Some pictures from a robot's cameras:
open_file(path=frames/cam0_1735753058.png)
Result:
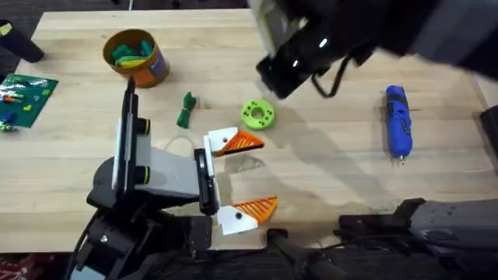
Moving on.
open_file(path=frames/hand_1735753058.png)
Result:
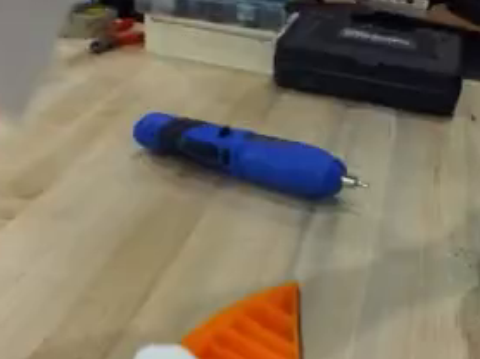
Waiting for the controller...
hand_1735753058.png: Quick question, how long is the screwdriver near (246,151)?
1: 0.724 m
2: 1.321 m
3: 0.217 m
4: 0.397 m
3
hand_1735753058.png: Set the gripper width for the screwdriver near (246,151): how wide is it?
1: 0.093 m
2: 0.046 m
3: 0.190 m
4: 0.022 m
2
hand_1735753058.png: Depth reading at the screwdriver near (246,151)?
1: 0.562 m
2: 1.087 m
1
